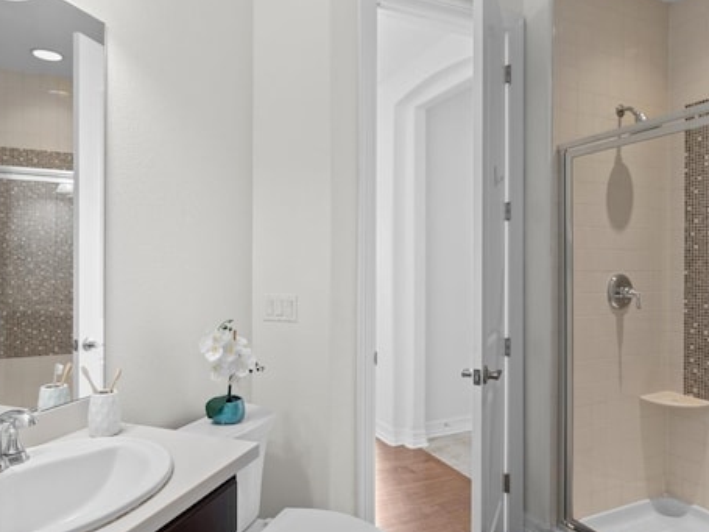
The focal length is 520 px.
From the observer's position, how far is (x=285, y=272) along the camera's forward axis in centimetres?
201

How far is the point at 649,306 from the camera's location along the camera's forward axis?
2275 mm

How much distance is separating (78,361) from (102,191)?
52 cm

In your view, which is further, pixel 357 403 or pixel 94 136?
pixel 357 403

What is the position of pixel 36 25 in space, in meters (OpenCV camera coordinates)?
(-0.86, -0.65, 1.40)

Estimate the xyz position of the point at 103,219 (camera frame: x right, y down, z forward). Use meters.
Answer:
(-0.79, -0.15, 1.64)

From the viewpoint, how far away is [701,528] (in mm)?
2100

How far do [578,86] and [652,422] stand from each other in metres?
1.52

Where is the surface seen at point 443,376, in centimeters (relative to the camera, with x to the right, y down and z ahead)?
(64, 80, 378)

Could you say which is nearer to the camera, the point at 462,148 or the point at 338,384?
the point at 338,384

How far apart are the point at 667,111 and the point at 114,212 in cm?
255

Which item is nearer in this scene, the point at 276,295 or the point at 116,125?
the point at 116,125

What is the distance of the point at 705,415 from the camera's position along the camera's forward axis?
2097 millimetres

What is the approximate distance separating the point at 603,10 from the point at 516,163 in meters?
0.84

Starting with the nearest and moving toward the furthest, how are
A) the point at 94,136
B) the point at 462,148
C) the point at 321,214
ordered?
the point at 94,136
the point at 321,214
the point at 462,148

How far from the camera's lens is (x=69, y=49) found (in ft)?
4.86

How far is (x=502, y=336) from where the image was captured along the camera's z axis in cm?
218

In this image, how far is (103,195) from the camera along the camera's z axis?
164 centimetres

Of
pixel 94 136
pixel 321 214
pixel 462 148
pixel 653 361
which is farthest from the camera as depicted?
pixel 462 148

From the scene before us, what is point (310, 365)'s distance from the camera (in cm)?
196

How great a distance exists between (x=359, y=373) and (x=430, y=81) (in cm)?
212

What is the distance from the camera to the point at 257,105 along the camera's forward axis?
205 cm

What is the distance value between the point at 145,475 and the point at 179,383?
0.74 m
